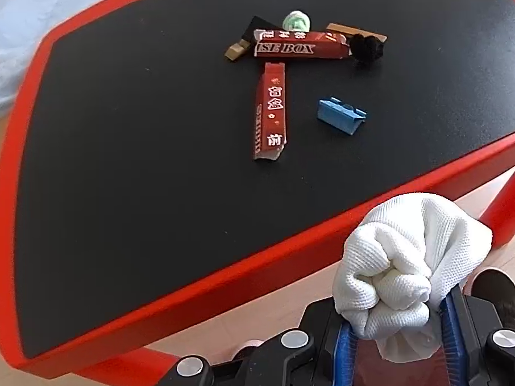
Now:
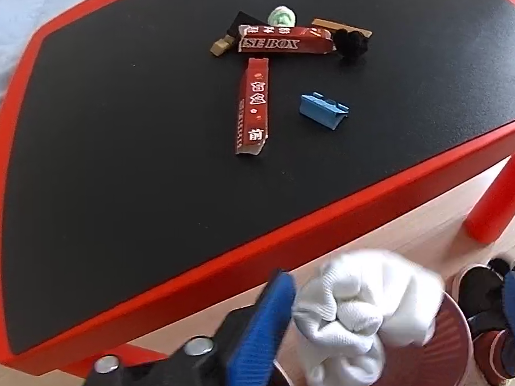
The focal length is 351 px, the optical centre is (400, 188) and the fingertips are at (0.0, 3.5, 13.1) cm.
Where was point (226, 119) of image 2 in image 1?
[243, 124]
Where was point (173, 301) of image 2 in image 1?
[188, 306]
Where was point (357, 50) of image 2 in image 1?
[372, 55]
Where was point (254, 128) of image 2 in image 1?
[272, 133]
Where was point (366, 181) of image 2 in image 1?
[384, 186]
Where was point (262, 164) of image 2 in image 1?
[280, 169]
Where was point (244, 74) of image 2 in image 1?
[261, 79]
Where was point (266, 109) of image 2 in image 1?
[284, 115]
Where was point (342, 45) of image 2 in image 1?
[358, 50]
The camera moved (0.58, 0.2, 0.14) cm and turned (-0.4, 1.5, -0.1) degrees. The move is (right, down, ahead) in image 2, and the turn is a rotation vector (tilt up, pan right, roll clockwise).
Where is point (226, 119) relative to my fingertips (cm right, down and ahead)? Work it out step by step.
Match in image 1: (243, 124)
Lens distortion: too large to triangulate
Estimated depth ≈ 23.7 cm
Right of the camera ≈ -13.0 cm
Down from the camera ≈ -5.2 cm
From the fingertips = (right, down, depth) - fingertips = (-13.0, -5.2, 23.7) - (0.0, 3.5, 13.1) = (-13.0, -8.7, 10.6) cm
Between the fingers? no
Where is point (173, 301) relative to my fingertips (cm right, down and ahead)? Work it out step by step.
Match in image 1: (188, 306)
Lens distortion: too large to triangulate
Estimated depth ≈ 17.1 cm
Right of the camera ≈ -13.7 cm
Down from the camera ≈ 6.8 cm
From the fingertips = (right, down, depth) - fingertips = (-13.7, 6.8, 17.1) - (0.0, 3.5, 13.1) = (-13.7, 3.3, 4.0) cm
Between the fingers? no
